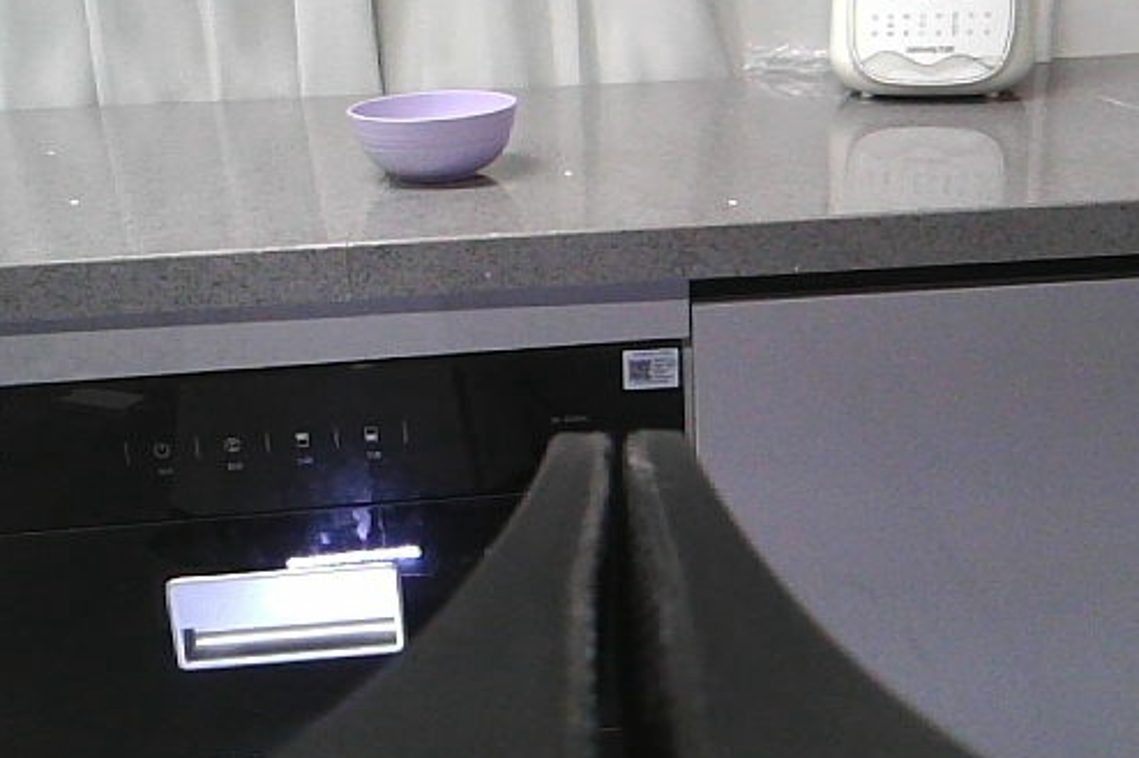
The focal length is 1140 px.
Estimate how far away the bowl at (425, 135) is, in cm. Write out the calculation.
Real span ≈ 11.4 cm
Edges: (356, 135), (508, 135)
Span in the image = 508 - 356 = 152 px
Depth = focal length × real span / span in the image = 1140 × 11.4 / 152 = 85.5 cm
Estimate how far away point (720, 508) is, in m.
0.101
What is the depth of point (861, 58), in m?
1.134
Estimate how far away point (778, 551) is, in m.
0.846
